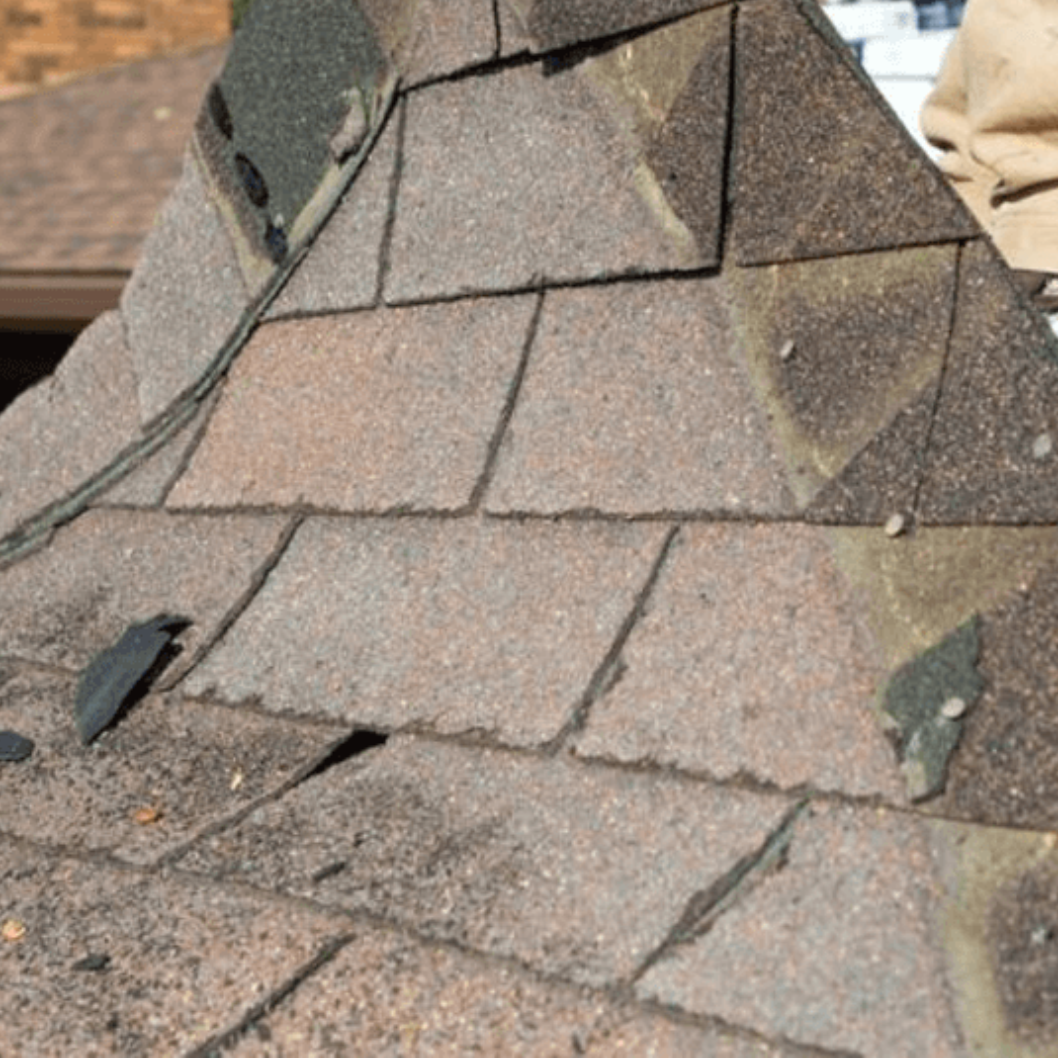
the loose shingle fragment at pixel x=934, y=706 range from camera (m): 1.564
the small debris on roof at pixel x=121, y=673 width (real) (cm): 2.9
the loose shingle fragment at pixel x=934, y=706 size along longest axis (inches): 3.4
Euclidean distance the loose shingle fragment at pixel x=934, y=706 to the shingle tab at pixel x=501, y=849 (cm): 21.4
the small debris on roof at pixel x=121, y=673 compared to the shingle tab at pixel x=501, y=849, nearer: shingle tab
